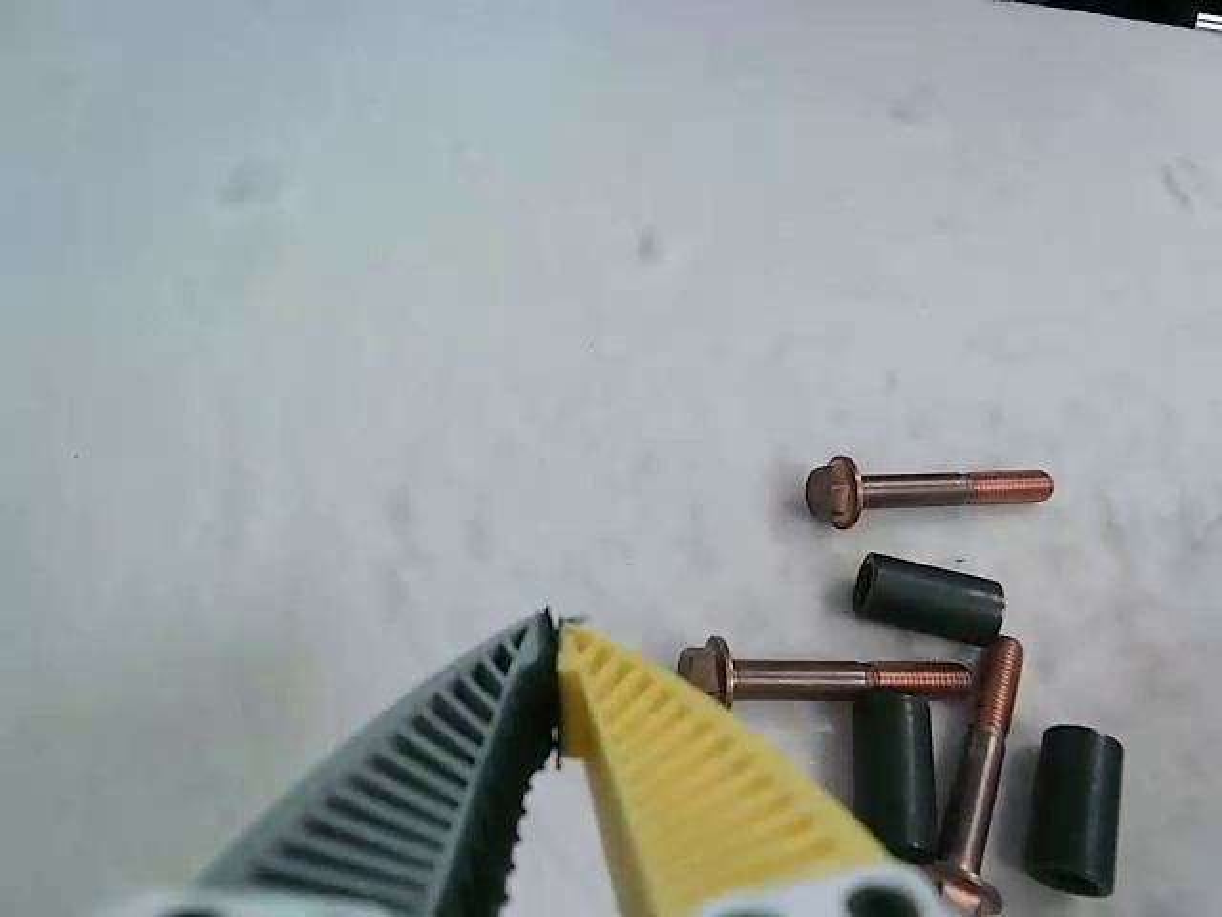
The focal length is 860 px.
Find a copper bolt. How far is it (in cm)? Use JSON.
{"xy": [842, 491], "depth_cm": 25.1}
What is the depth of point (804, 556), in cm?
25.3
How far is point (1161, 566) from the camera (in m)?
0.255
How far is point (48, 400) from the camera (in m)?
0.273
